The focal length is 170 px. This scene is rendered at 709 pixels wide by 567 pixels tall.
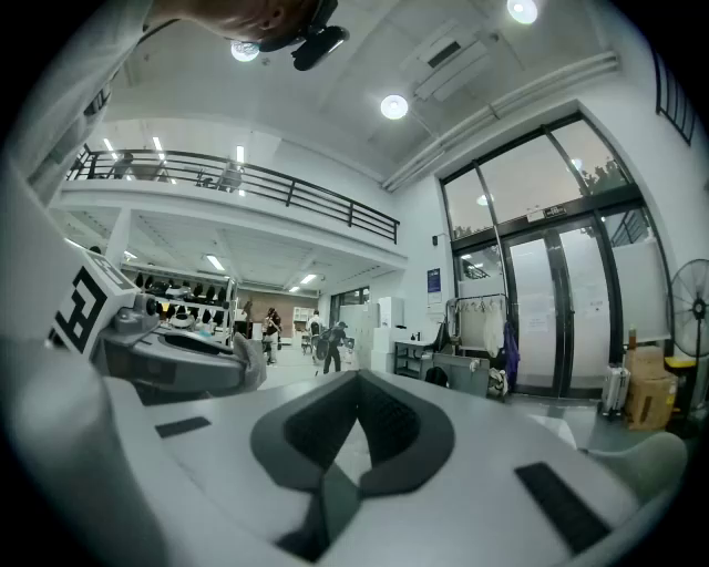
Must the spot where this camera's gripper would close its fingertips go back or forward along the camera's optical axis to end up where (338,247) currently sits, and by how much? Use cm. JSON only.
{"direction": "forward", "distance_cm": 276.7}

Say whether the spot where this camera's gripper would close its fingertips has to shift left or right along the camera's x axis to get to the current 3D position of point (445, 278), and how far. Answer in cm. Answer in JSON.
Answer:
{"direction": "right", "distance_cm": 159.6}

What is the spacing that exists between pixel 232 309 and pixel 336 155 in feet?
12.732

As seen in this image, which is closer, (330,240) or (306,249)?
(330,240)

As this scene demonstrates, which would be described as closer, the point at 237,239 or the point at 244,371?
the point at 244,371

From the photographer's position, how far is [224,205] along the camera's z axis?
1.877 metres

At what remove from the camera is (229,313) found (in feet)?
6.751

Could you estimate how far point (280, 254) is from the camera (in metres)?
3.591

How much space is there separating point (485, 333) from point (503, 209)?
2.154 meters

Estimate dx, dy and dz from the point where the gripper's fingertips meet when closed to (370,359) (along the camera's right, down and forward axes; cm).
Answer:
(30.5, 152.8, 342.4)

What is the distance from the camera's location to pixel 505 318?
6.333 feet

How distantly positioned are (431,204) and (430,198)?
16.2 cm

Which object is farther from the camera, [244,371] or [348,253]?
[348,253]

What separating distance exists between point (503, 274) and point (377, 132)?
12.421 feet

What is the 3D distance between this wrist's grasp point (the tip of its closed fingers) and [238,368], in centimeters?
10.3

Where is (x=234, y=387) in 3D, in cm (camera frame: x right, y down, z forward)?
(-11.0, 8.9, 11.7)

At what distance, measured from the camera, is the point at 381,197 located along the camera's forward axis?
12.976ft

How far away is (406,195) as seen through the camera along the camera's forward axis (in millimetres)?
3910

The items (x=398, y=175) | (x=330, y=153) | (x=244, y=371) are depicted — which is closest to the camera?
(x=244, y=371)

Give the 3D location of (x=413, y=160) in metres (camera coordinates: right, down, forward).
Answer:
(1.282, -2.902, 3.136)

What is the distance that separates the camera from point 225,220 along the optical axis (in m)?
1.916

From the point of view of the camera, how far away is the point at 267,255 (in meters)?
3.603

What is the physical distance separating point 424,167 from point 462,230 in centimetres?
173.1

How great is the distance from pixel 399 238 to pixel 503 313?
275.3 cm

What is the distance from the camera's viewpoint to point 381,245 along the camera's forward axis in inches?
130.49

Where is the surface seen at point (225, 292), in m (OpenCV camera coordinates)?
(-1.947, 0.072, 2.103)

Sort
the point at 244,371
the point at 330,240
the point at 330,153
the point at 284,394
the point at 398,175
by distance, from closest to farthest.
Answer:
the point at 284,394 → the point at 244,371 → the point at 330,240 → the point at 330,153 → the point at 398,175
